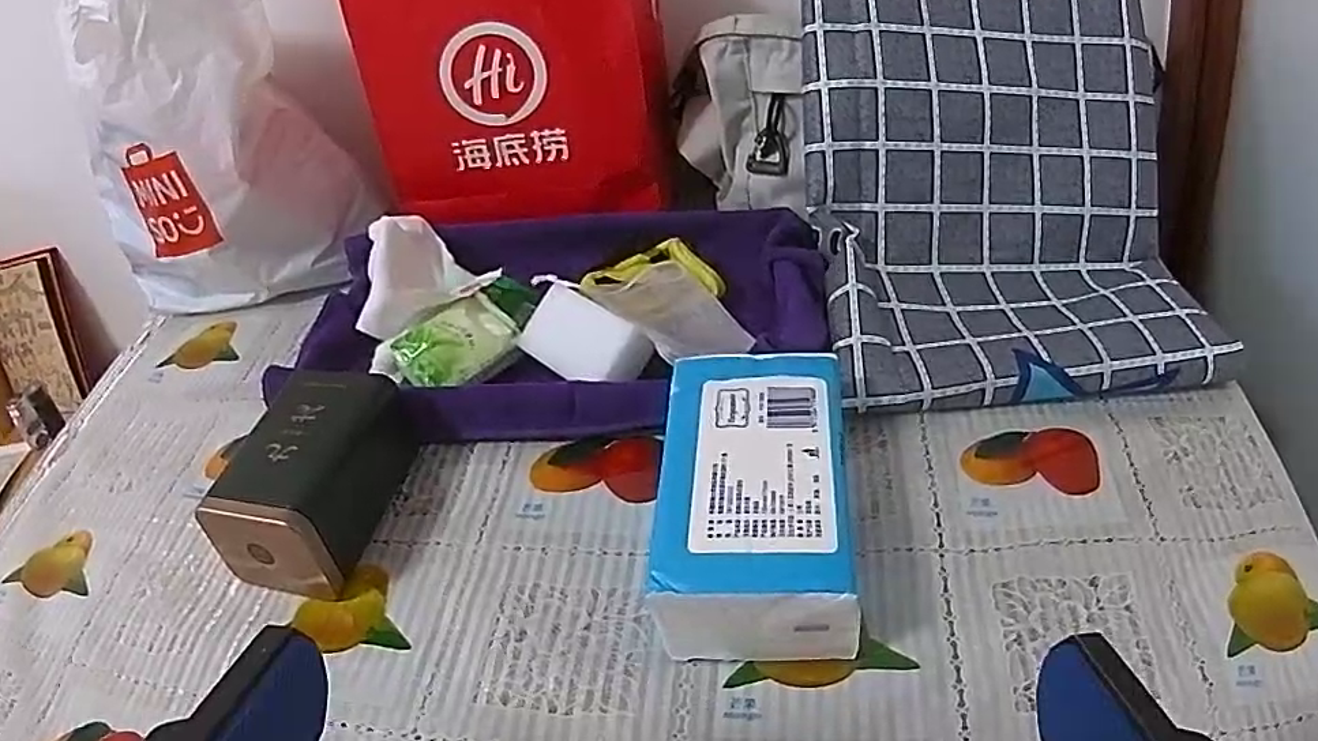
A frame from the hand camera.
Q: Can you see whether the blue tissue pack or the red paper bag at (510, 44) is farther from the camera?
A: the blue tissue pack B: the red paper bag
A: B
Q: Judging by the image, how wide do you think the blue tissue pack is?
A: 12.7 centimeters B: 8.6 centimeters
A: B
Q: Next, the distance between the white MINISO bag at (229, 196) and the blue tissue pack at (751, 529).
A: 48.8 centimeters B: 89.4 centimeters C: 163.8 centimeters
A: A
